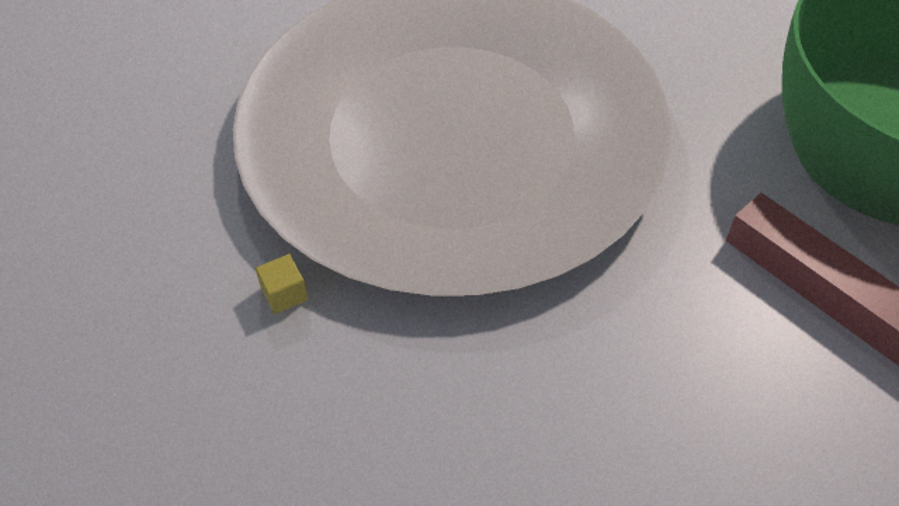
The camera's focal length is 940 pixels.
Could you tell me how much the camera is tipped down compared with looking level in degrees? 54
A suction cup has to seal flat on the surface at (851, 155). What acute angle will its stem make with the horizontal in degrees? 8
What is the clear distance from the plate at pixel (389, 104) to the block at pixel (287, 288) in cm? 0.4
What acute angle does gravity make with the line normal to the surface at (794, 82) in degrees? 84
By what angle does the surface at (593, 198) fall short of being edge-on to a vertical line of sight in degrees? 75
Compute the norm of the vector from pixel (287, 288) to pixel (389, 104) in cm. 14.4
